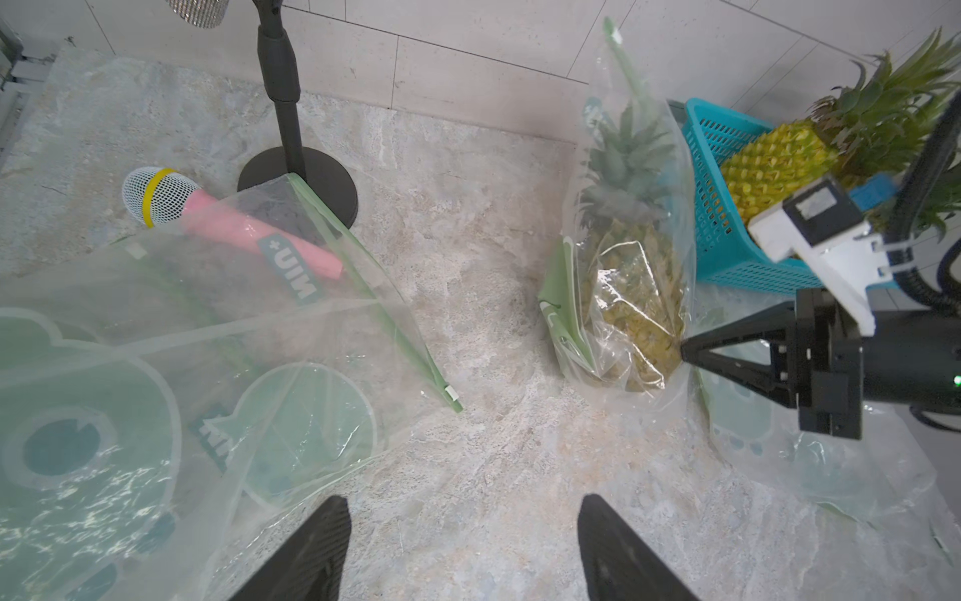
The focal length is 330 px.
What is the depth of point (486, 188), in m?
0.43
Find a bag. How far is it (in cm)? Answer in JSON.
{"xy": [215, 357], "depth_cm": 27.1}
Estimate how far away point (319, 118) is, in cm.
39.6
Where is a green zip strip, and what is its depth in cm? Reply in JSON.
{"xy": [442, 386], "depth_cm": 31.7}
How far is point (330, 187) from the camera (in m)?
0.35
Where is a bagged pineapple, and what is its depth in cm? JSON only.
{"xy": [618, 282], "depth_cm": 29.6}
